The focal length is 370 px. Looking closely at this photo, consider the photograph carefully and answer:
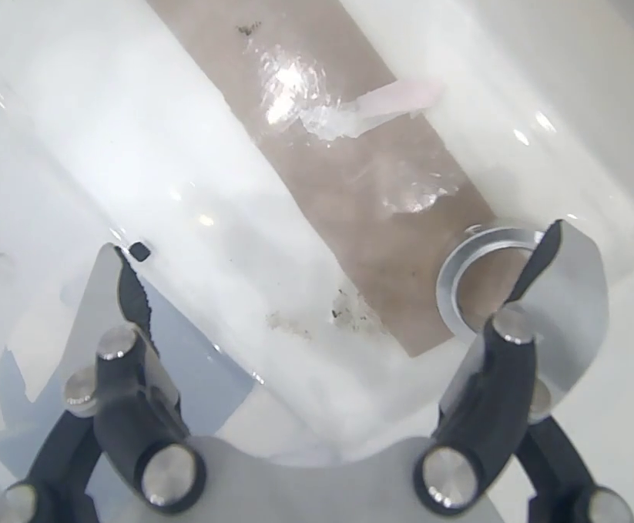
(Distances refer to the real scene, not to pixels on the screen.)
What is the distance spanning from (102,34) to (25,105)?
2.25 inches

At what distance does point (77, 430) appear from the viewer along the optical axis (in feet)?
0.264

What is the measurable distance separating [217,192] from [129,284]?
0.224 feet

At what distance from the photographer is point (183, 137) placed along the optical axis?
15.4 cm

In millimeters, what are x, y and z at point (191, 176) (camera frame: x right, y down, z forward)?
(-55, -37, 159)

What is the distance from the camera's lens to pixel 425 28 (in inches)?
4.79

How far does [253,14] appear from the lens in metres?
0.131

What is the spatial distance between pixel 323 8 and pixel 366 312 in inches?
4.79

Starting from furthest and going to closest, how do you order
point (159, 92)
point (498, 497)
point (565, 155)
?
point (498, 497) > point (159, 92) > point (565, 155)

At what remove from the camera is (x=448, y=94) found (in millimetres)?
127

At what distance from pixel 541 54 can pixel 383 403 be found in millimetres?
155

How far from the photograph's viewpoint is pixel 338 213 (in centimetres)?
15.1

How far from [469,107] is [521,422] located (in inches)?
4.09

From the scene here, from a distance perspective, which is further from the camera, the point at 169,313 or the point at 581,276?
the point at 169,313

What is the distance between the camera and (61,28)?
0.149 m

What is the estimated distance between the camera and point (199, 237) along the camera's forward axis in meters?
0.168

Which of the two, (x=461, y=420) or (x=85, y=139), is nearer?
(x=461, y=420)

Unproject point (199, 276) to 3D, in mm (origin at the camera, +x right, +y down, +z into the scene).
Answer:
(-55, 7, 175)

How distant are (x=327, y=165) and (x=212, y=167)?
0.165ft

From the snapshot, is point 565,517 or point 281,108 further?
point 281,108

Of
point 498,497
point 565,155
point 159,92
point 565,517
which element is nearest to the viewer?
point 565,517

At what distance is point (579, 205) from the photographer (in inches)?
5.13

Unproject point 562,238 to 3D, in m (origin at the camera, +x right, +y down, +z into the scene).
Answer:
(0.065, -0.006, 0.095)
